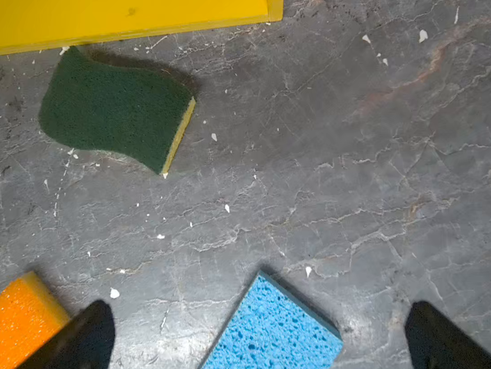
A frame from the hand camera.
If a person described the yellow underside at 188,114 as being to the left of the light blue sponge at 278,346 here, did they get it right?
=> yes
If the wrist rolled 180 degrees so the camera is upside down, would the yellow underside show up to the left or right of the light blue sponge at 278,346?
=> right
